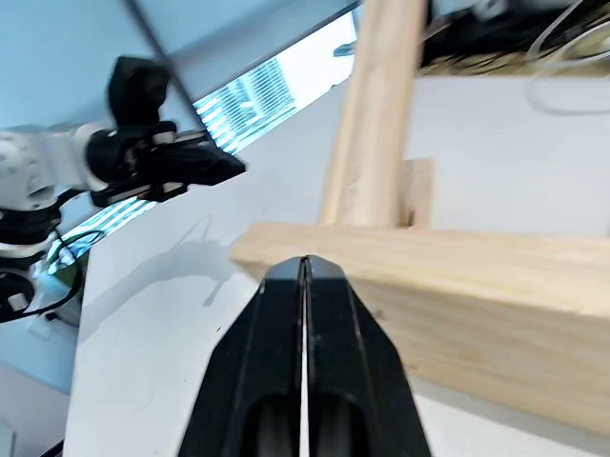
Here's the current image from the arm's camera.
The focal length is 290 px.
How much distance separates the camera from the spot at pixel (312,260)? Round it. Answer: 9 cm
The spot at pixel (39,244) from the spot at pixel (577,428), distance? Round it. Answer: 46 cm
how far the spot at pixel (440,280) from the spot at pixel (209,157)
Round it. Answer: 19 cm
From the viewpoint of this shot, is the spot at pixel (470,295) under 20 cm away? Answer: Yes
How far from the camera would you say the spot at pixel (577,428) is? Round it. Answer: 15 cm
Tell me the distance from the camera to the spot at pixel (477,294). Round it. Answer: 11 cm
